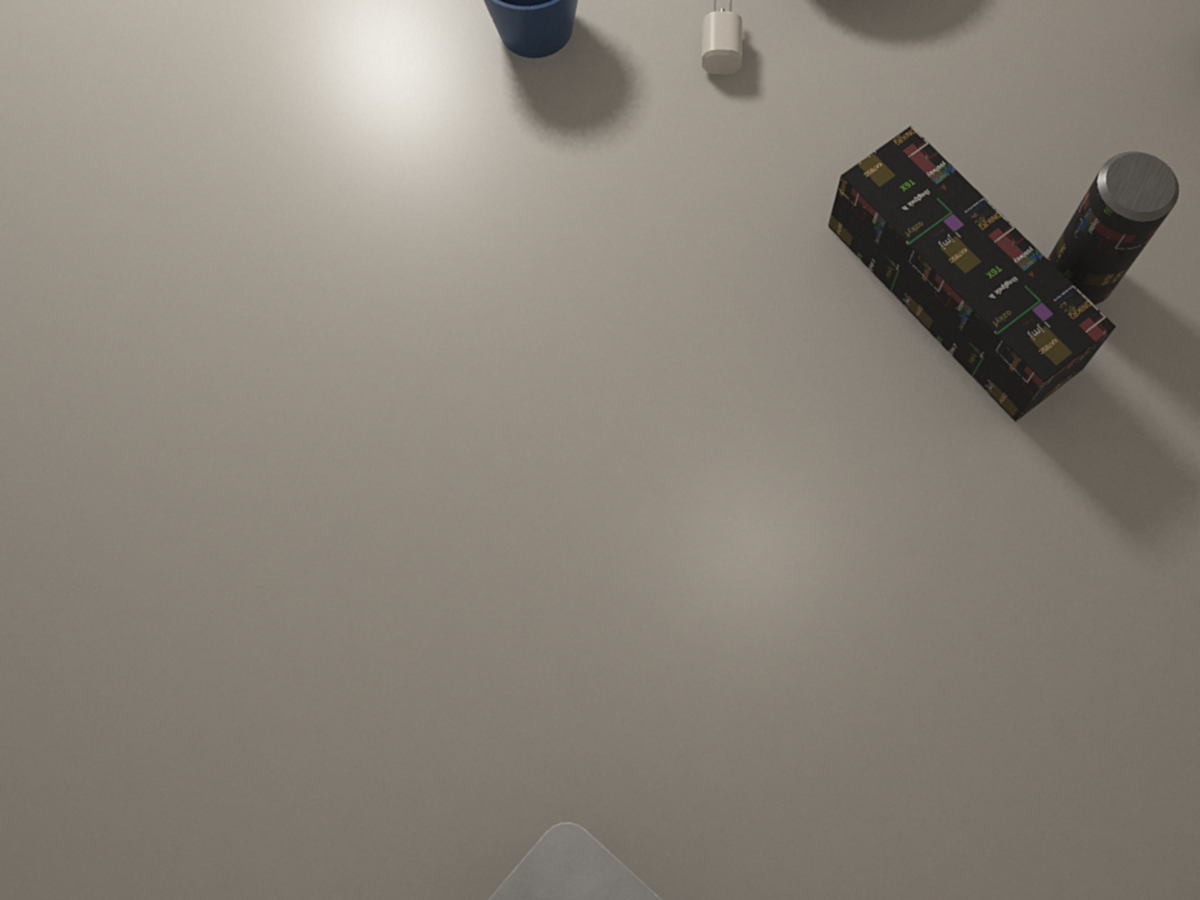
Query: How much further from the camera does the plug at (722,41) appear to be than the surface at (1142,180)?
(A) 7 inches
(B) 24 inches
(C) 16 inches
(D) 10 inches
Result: (A) 7 inches
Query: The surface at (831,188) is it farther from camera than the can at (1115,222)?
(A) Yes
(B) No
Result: (A) Yes
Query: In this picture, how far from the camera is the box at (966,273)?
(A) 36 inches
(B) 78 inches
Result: (A) 36 inches
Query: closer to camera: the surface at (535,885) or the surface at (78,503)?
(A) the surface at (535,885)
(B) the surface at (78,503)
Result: (A) the surface at (535,885)
